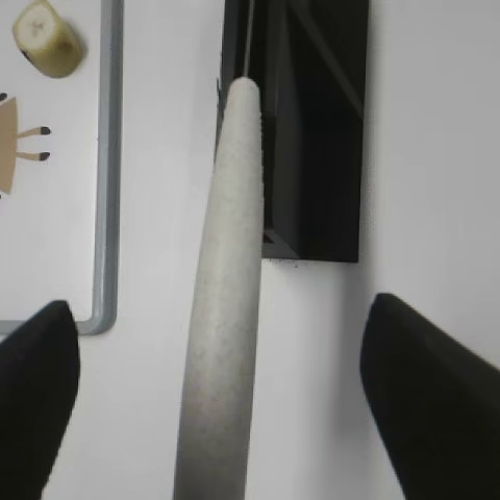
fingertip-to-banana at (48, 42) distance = 23.4 centimetres.
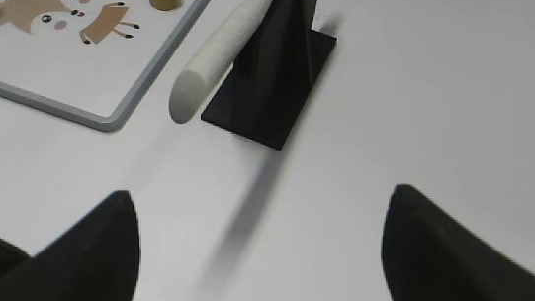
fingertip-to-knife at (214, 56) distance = 16.4 centimetres.
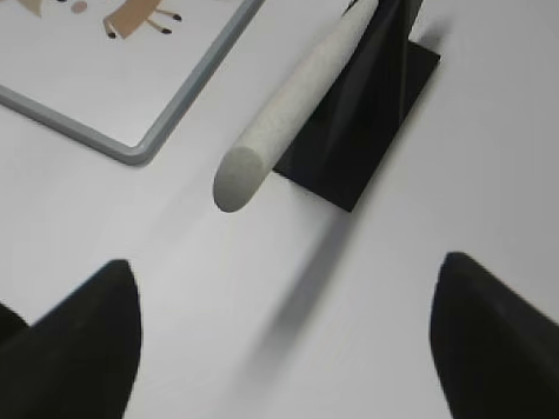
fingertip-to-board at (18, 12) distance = 38.8 centimetres.
